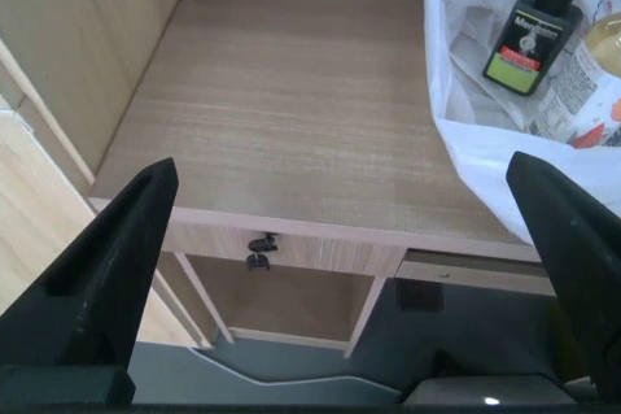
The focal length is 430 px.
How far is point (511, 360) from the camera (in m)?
1.015
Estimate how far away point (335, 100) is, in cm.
48.3
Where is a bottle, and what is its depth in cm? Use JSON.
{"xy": [543, 18], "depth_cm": 42.0}
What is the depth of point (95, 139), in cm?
41.5
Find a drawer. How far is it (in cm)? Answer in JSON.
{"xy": [466, 270], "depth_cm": 48.7}
